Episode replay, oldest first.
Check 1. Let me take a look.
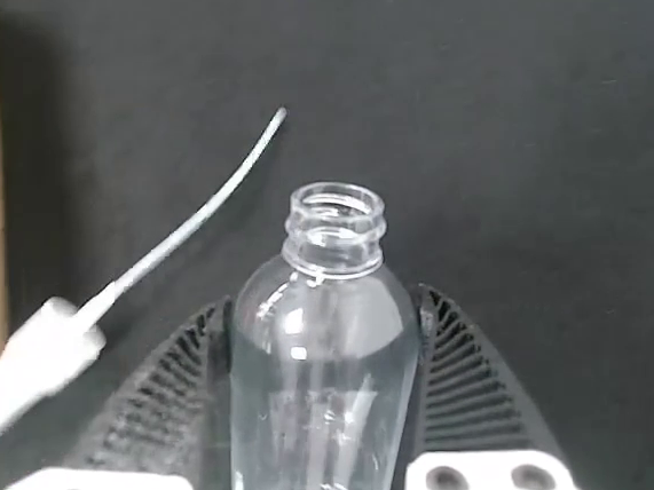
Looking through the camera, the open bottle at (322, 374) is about 11.1 centimetres away.
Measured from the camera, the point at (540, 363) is 17.7 centimetres away.
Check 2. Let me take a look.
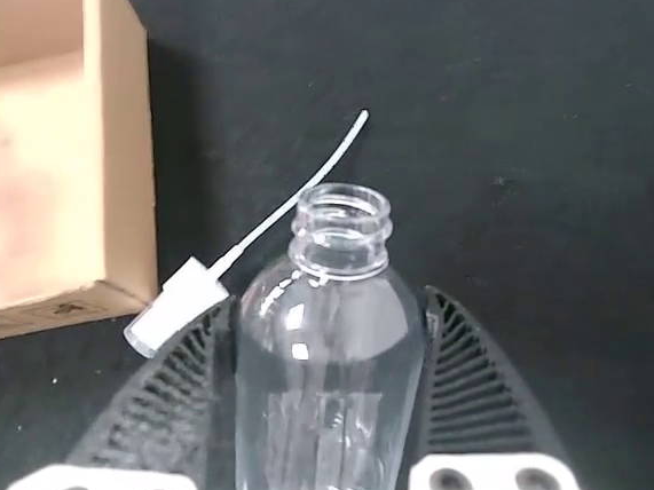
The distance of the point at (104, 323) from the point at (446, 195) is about 16.3 centimetres.
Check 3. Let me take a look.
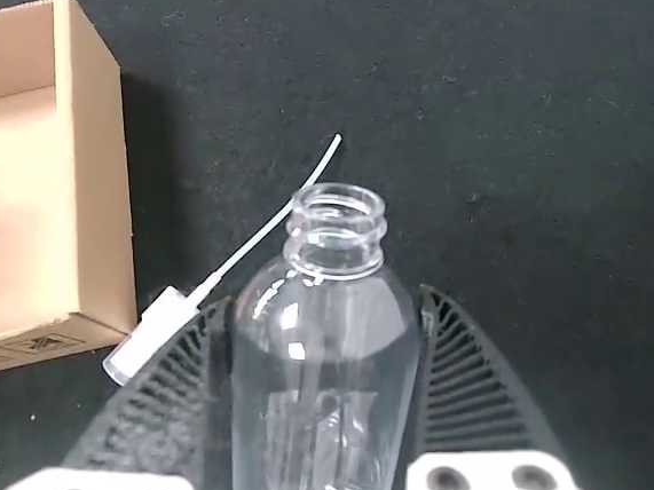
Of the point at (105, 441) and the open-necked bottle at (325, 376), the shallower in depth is the point at (105, 441).
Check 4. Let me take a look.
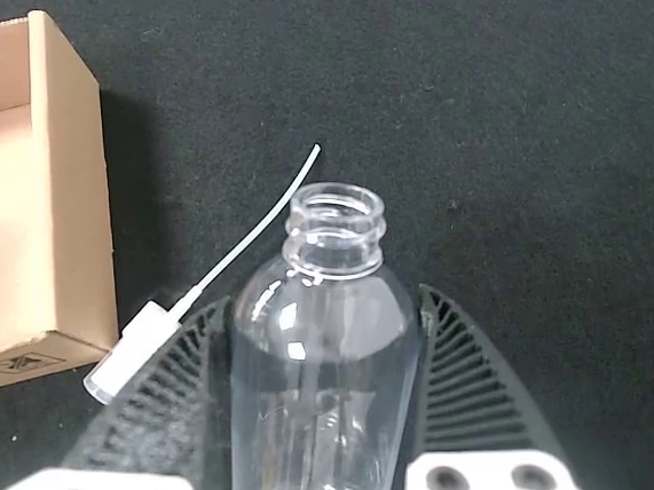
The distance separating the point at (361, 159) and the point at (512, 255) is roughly 8.2 centimetres.
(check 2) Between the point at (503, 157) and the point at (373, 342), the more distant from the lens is the point at (503, 157).
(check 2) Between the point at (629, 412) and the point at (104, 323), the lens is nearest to the point at (629, 412).
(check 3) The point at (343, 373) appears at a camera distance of 10.7 centimetres.
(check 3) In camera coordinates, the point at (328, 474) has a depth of 11.3 centimetres.
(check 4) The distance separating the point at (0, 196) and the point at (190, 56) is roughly 12.2 centimetres.
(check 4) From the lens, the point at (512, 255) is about 22.5 centimetres away.
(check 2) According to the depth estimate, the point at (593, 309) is 21.1 centimetres from the camera.
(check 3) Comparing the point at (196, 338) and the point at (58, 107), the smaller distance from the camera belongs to the point at (196, 338).
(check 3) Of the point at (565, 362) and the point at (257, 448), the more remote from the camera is the point at (565, 362).
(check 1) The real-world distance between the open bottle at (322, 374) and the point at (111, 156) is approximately 13.2 centimetres.
